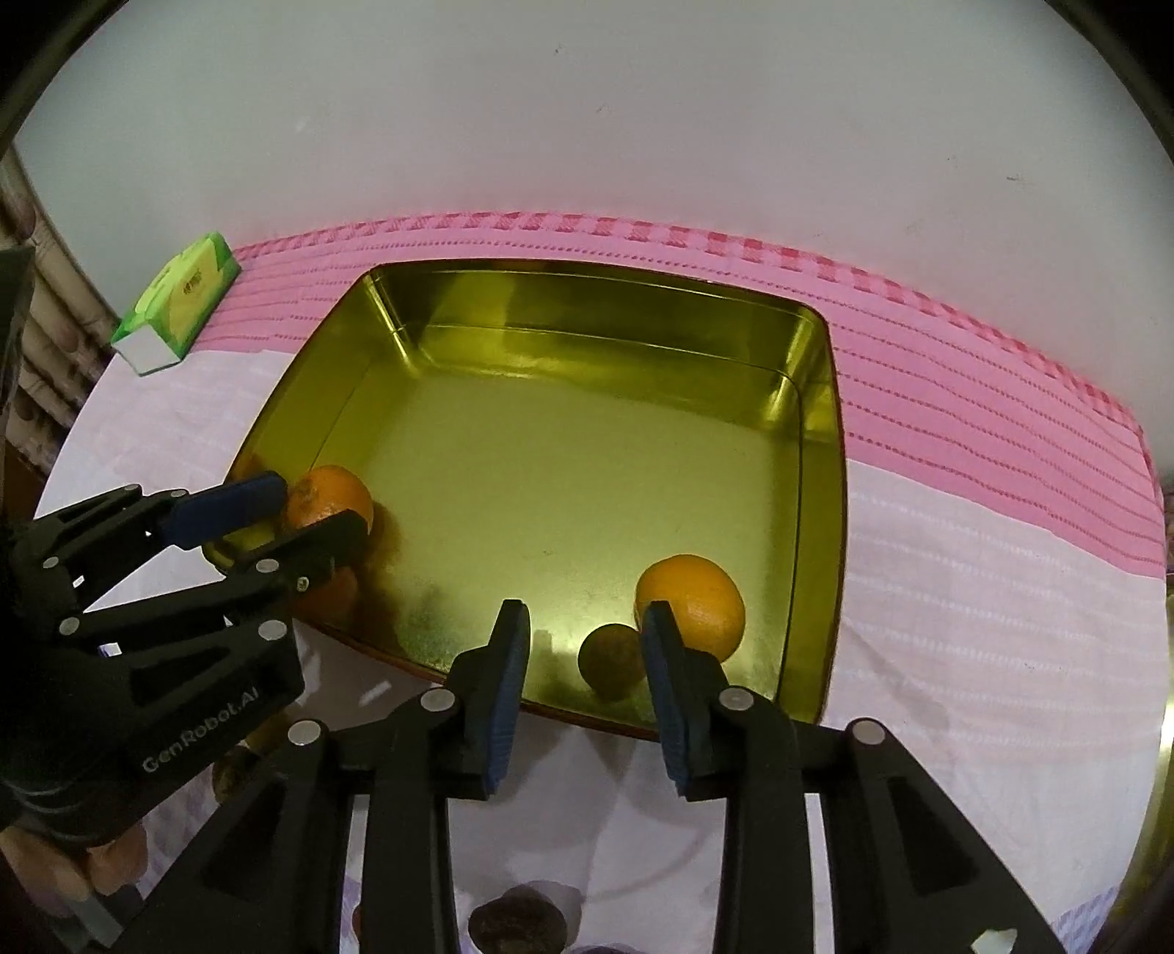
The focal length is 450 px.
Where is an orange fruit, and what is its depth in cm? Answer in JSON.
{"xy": [706, 604], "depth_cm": 13.3}
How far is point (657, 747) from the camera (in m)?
0.144
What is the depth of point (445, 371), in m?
0.228
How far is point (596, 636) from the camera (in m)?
0.164
